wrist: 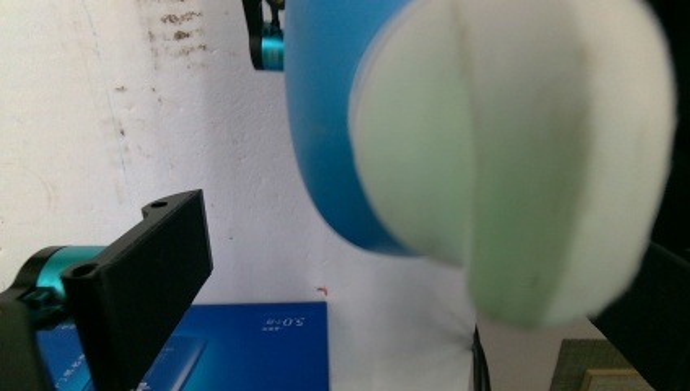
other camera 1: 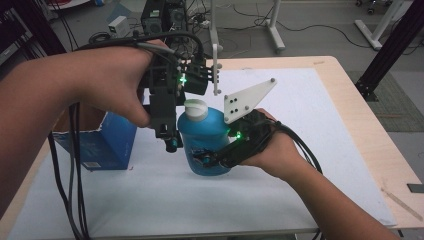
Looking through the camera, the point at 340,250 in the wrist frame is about 12.1 inches away.
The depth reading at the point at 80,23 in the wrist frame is 9.6 inches.
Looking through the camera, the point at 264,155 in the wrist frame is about 11.0 inches away.
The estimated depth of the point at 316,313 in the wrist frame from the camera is 11.9 inches.
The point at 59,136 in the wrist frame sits 10.4 inches from the camera.
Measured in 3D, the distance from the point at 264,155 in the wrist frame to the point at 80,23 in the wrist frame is 6.0 inches.
